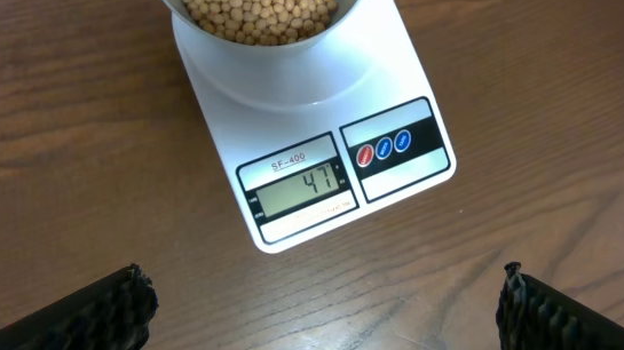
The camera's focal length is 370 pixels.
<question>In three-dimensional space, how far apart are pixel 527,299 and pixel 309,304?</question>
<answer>approx. 19.2 cm</answer>
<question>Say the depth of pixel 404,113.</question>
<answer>approx. 25.4 cm</answer>
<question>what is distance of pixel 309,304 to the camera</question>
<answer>approx. 26.0 cm</answer>
